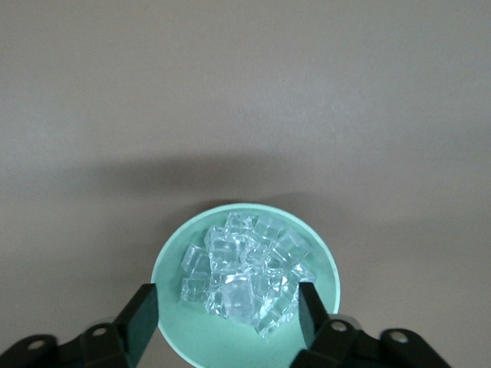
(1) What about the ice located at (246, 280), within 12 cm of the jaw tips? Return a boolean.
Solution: True
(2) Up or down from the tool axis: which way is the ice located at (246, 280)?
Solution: Down
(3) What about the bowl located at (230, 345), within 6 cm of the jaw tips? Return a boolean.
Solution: False
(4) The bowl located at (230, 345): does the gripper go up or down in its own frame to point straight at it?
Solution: Down
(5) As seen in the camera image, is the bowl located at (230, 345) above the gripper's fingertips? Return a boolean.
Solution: False
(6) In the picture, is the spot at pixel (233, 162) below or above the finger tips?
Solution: Above
